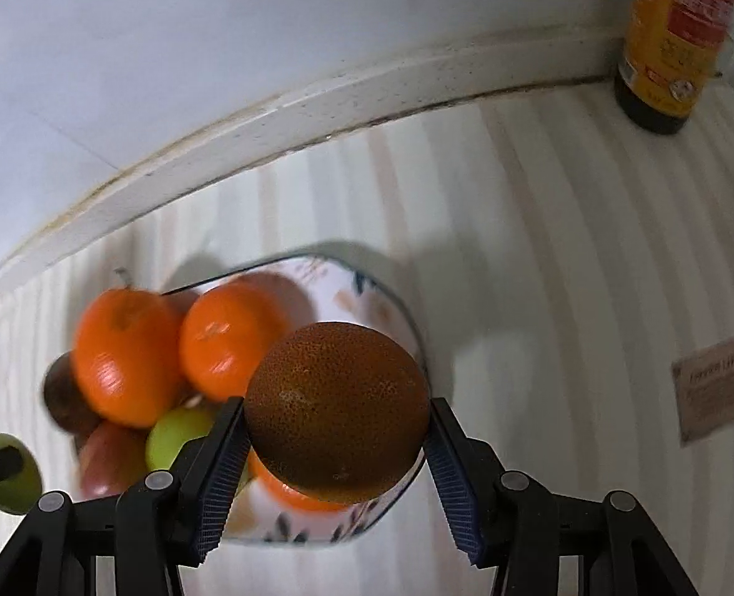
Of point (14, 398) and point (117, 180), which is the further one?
point (14, 398)

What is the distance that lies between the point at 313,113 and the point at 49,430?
1.271ft

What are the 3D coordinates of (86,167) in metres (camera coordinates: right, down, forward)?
(-0.223, -0.108, 0.238)

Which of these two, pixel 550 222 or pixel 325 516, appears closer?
pixel 325 516

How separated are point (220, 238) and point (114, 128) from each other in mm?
119

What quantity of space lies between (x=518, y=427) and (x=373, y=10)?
246 mm

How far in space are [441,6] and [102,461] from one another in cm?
33.4

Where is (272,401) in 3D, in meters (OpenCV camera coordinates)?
(-0.024, 0.027, 0.095)

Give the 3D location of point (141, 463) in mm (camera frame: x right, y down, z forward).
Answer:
(-129, 96, 181)

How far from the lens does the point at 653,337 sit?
176 mm

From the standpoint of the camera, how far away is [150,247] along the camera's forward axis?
28.7 centimetres

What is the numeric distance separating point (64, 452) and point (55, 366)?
14.1 centimetres

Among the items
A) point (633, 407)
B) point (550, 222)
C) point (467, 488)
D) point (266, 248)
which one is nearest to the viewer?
point (467, 488)

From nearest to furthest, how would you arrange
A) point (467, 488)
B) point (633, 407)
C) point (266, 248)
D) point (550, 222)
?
1. point (467, 488)
2. point (633, 407)
3. point (550, 222)
4. point (266, 248)

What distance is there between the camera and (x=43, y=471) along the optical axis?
0.267 metres

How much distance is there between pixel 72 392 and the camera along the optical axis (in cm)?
19.4

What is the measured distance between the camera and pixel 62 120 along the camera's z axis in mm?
185

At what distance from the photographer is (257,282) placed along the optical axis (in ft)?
0.721

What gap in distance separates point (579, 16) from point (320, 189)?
0.748 feet

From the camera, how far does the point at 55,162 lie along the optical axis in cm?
21.8

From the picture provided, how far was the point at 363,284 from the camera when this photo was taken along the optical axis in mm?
199

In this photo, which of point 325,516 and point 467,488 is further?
point 325,516

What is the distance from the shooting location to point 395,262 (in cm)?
22.8
